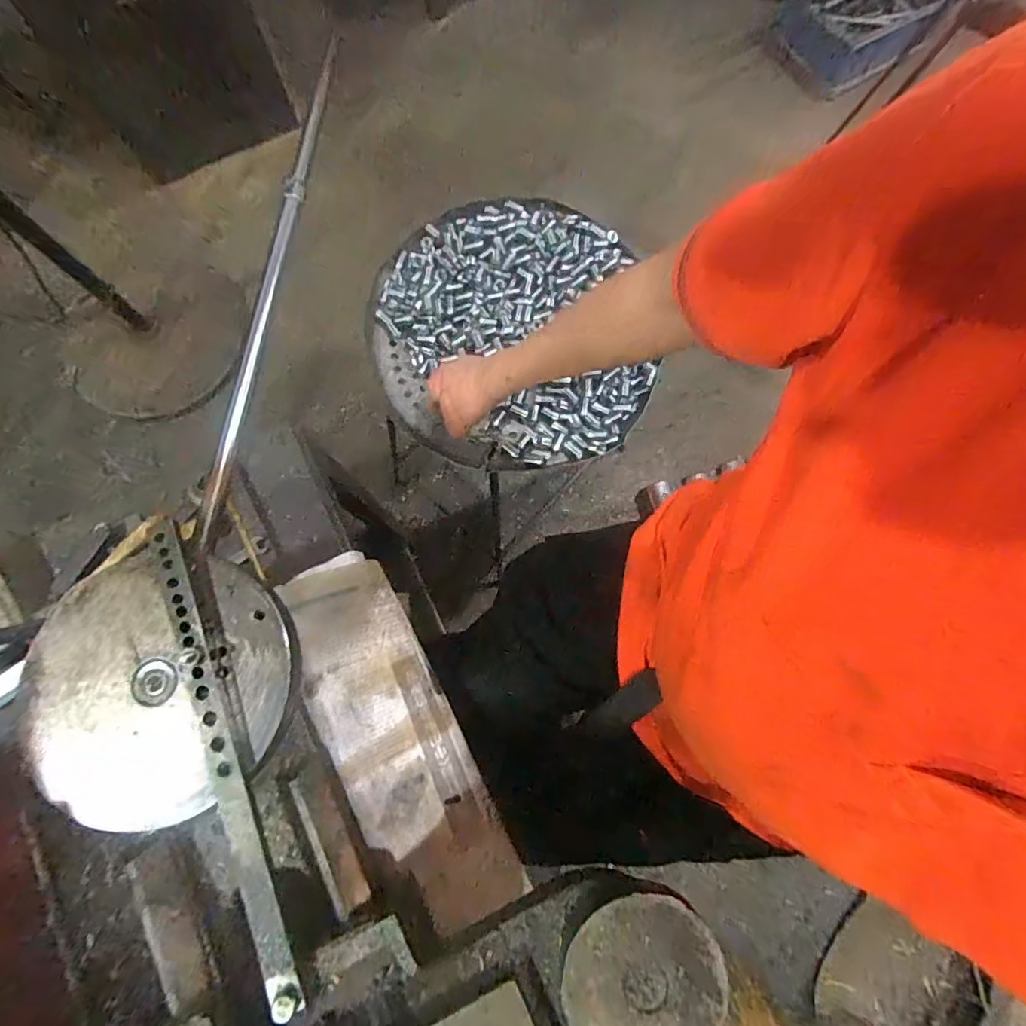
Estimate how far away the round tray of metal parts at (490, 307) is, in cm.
70.0
